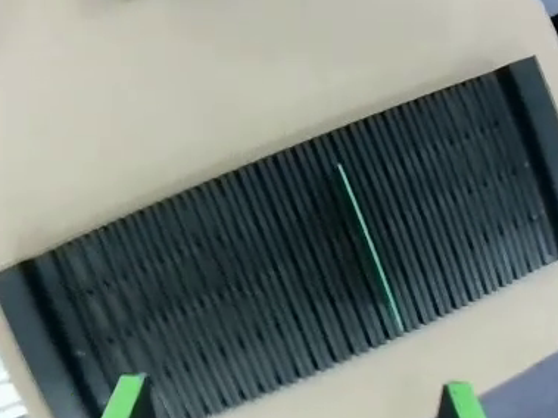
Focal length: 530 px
<question>Guess how far the surface at <0, 74> is from the lens.</question>
<answer>About 0.408 m.</answer>
<question>What's the range from the camera to the surface at <304, 275>?</question>
<answer>About 0.411 m.</answer>
<question>Tell me how far into the scene the surface at <332, 72> sits, measured from the camera.</question>
<answer>About 0.437 m.</answer>
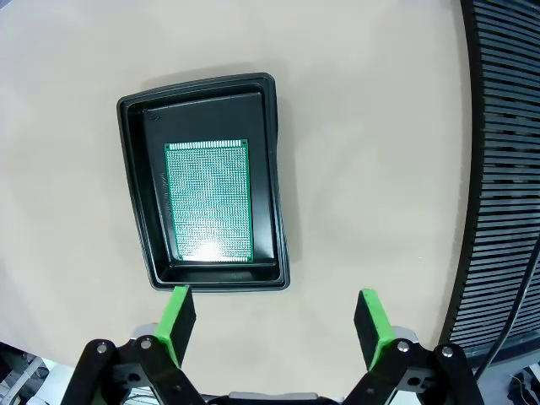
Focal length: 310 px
<question>Guess how far the surface at <102, 322> is from the lens.</question>
<answer>About 0.354 m.</answer>
<question>What's the range from the camera to the surface at <112, 122>?</question>
<answer>About 0.268 m.</answer>
<question>Tell me how far into the scene the surface at <278, 186> sits, measured from the camera.</question>
<answer>About 0.245 m.</answer>
